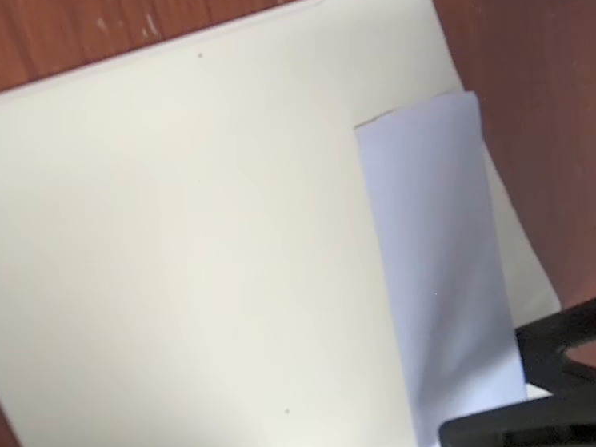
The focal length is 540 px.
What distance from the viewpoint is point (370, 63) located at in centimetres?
13.8

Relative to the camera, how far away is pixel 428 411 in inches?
5.74

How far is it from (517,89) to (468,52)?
1.06 inches

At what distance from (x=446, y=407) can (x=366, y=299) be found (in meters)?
0.044

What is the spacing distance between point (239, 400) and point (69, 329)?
38 millimetres

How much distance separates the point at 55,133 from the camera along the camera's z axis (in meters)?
0.086

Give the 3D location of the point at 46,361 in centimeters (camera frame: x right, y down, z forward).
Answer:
(-4.1, 2.1, 8.1)

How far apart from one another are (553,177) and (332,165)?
0.106 meters

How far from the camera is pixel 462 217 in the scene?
0.160 m

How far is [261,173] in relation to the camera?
114 mm

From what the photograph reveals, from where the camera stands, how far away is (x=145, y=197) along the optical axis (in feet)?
0.314

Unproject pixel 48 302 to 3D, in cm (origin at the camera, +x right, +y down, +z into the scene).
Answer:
(-4.1, 1.2, 8.2)

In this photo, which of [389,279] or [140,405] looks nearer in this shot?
[140,405]

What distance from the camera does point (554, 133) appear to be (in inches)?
7.93

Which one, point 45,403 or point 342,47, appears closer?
point 45,403

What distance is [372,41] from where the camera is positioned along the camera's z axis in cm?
13.9

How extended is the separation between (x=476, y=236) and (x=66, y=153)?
11.8 cm

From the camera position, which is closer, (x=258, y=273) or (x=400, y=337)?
(x=258, y=273)

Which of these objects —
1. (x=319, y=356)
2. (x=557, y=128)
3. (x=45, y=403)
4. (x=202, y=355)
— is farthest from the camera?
(x=557, y=128)

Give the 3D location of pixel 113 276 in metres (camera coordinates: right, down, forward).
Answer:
(-0.032, 0.009, 0.090)

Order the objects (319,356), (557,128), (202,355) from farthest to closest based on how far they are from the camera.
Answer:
(557,128), (319,356), (202,355)

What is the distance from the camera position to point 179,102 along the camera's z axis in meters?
0.102

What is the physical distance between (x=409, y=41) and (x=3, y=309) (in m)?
0.115
